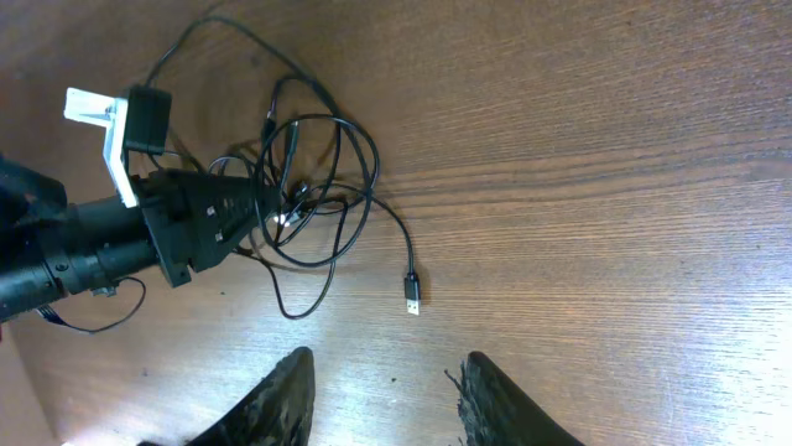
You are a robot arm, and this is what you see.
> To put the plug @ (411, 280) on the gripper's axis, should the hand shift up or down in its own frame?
down
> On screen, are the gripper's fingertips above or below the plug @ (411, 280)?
below
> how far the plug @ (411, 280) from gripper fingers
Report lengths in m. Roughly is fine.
0.24
